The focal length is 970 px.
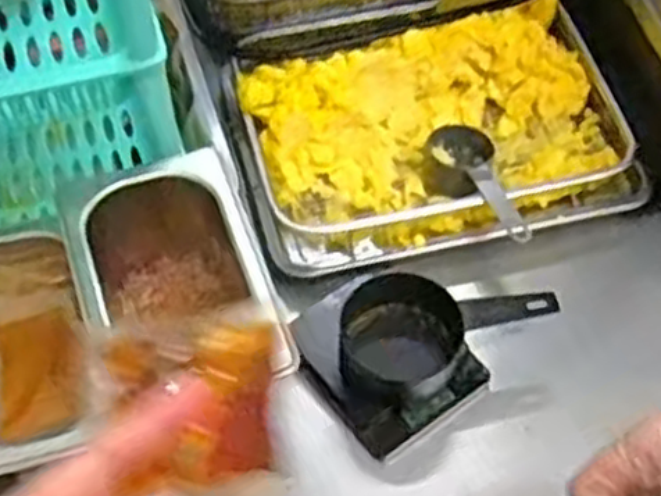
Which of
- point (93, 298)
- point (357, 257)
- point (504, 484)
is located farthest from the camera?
point (357, 257)

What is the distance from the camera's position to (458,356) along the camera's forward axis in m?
0.686

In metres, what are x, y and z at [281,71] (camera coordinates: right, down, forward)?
(-0.039, -0.143, 0.794)

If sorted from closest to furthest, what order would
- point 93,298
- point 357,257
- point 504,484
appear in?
1. point 93,298
2. point 504,484
3. point 357,257

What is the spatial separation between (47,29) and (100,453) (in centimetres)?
41.9

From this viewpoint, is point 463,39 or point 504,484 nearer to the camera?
point 504,484

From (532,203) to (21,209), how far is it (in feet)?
1.326

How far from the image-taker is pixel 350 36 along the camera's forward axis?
0.821m

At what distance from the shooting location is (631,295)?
766 mm

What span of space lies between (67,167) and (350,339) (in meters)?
0.288

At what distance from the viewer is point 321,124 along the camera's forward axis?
775 millimetres

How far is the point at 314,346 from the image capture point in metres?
0.697

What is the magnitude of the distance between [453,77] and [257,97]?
0.556 feet

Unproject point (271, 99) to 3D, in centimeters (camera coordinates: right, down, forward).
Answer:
(-4.7, -11.8, 78.1)

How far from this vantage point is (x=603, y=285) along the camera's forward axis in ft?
2.499

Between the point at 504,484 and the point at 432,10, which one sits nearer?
the point at 504,484

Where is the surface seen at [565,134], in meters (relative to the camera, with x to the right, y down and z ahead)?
(0.200, -0.096, 0.817)

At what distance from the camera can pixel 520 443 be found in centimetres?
69.2

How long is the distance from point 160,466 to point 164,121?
34.2 cm

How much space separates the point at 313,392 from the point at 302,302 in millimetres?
87

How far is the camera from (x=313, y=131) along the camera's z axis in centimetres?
76.9

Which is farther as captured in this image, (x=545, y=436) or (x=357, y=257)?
(x=357, y=257)

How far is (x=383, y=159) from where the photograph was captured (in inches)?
31.94
